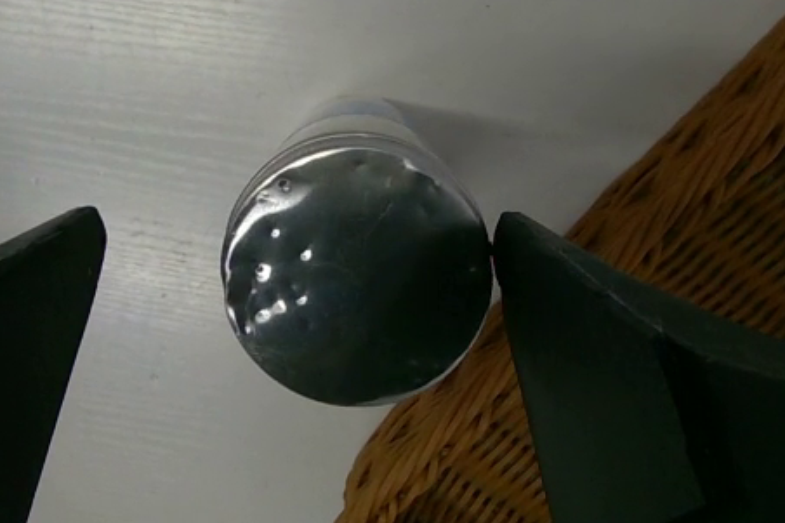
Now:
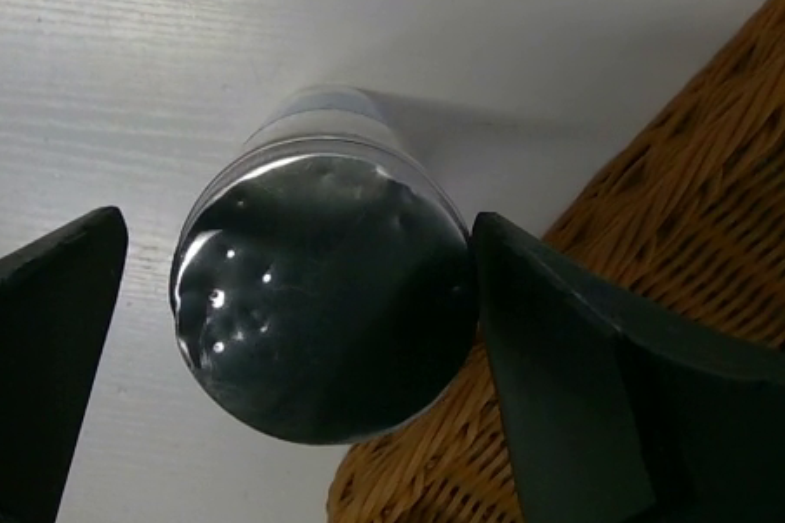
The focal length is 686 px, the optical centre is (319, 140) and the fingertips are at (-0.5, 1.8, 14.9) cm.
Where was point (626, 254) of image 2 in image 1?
[630, 262]
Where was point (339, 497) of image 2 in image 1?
[356, 485]
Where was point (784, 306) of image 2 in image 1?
out of view
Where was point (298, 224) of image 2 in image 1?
[335, 208]
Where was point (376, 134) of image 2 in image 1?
[404, 135]
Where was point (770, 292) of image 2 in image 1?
[774, 304]
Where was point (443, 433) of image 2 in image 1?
[457, 421]
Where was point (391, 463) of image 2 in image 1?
[407, 449]
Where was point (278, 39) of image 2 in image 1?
[312, 51]
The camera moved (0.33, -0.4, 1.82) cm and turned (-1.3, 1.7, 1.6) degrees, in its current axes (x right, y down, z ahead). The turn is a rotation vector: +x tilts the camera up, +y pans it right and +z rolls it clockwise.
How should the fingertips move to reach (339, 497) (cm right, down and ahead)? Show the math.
In image 1: (356, 485)
Lens distortion: small
Without the rotation = (356, 485) rotated by (1.3, -1.7, -1.6) degrees = (345, 464)
Shift in y = 464 - 497 = -33 px
Pixels from centre = 464 - 140 = 324 px
Depth = (focal length × move down - pixels from centre × move ahead) / shift = (686 × (-0.4) - 324 × 1.82) / (-33) = (-274.4 - 589.68) / (-33) = -864.08 / (-33) = 26.2 cm
Right of the camera ≈ 0.8 cm
Down from the camera ≈ 13.8 cm
Offset = (right, down, depth) - fingertips = (0.8, 13.8, 26.2) - (-0.5, 1.8, 14.9) = (1.3, 12.0, 11.3) cm
Would closing now pinch that exact spot? no
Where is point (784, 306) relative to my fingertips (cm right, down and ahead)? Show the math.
In image 1: out of view, so can't triangulate
Depth ≈ 26.3 cm
Right of the camera ≈ 18.1 cm
Down from the camera ≈ 6.5 cm
Offset = (right, down, depth) - fingertips = (18.1, 6.5, 26.3) - (-0.5, 1.8, 14.9) = (18.6, 4.7, 11.4) cm
Would closing now pinch that exact spot? no
